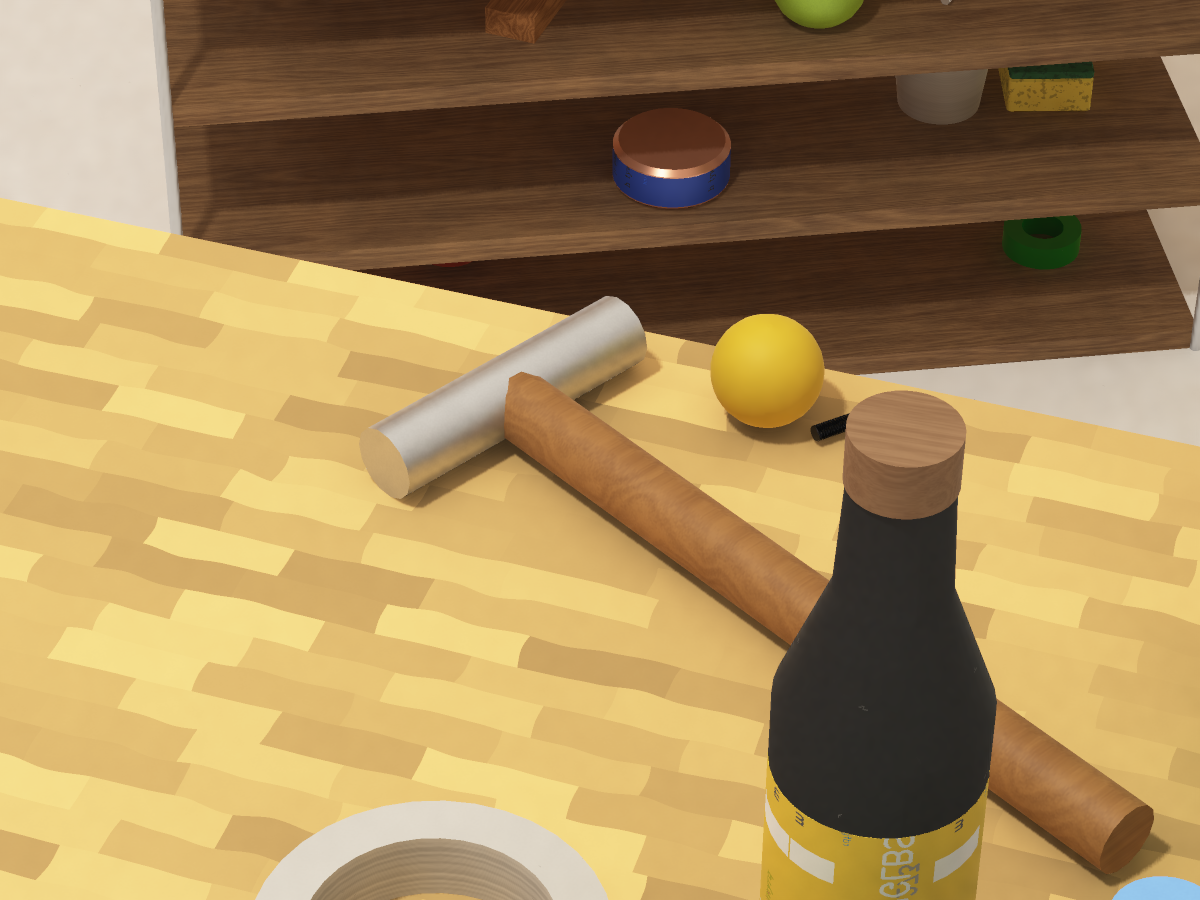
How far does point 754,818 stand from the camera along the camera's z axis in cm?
110.0

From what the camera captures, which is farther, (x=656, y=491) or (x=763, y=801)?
(x=656, y=491)

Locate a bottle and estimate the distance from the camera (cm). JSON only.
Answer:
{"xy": [884, 684], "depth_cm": 91.2}

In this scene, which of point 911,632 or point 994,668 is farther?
point 994,668

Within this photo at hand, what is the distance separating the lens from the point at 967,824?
947mm

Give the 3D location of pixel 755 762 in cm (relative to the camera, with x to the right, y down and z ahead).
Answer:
(4.9, 9.9, 111.8)

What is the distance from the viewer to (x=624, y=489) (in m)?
1.186

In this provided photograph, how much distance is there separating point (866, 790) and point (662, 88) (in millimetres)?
1558

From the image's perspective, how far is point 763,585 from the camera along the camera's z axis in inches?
45.24

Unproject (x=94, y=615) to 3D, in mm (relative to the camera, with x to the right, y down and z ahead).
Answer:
(-167, 55, 1168)

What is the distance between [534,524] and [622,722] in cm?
10.0

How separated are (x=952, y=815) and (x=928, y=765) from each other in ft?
0.078

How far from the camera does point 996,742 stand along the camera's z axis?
43.02 inches

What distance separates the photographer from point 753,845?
3.579 ft

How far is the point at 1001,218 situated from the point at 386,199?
44.4 cm

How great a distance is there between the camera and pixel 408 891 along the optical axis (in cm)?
107.3

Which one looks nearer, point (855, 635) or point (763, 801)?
point (855, 635)

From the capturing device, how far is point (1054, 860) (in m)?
1.087
